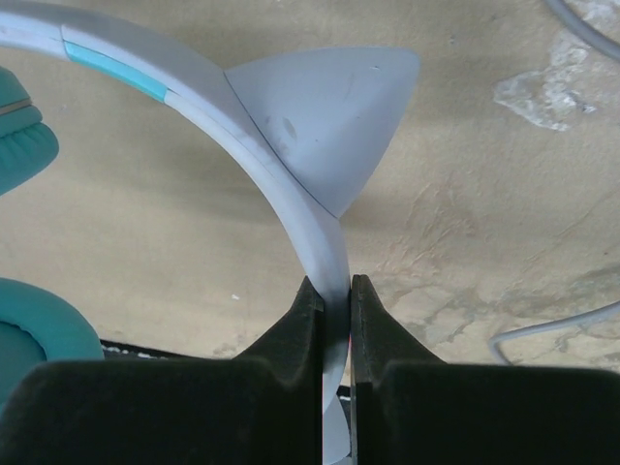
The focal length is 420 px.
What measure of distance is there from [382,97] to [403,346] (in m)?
0.063

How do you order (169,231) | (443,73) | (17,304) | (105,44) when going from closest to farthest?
(105,44), (443,73), (17,304), (169,231)

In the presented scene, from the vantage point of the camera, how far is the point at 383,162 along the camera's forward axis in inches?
7.61

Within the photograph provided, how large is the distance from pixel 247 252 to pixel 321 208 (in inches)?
6.32

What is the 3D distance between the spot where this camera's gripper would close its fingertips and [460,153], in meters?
0.081

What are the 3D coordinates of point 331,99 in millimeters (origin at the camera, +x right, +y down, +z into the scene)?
(6, -33, 106)

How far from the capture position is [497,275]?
21.5 cm

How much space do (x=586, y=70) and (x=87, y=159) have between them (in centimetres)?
25.4

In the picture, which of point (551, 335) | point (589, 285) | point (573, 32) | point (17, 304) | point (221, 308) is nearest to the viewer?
point (573, 32)

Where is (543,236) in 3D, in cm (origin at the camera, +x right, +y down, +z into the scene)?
(11.1, 0.2, 19.1)

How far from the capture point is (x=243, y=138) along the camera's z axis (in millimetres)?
101

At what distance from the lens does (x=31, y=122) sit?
12.6 cm

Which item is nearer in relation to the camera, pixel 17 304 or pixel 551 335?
pixel 17 304

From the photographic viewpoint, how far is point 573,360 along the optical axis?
0.791 feet

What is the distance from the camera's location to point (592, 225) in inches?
7.05

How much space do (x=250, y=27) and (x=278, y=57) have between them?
7.2 cm

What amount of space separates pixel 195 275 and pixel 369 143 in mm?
217

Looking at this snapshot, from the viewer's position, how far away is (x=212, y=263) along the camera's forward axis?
0.286 meters

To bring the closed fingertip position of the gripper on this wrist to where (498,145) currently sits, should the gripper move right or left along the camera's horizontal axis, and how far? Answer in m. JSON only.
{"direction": "right", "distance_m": 0.068}

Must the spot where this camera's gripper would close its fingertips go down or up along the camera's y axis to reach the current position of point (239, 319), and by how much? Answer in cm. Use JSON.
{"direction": "down", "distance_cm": 4.8}

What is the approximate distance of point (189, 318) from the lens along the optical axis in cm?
34.4

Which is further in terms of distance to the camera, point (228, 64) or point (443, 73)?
point (228, 64)

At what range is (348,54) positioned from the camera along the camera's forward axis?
0.110m

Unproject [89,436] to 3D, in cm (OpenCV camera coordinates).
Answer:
(-1.6, 1.5, 3.2)

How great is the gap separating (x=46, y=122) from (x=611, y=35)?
271mm

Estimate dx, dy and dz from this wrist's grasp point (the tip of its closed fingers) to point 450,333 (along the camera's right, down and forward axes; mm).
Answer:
(79, 46, 109)
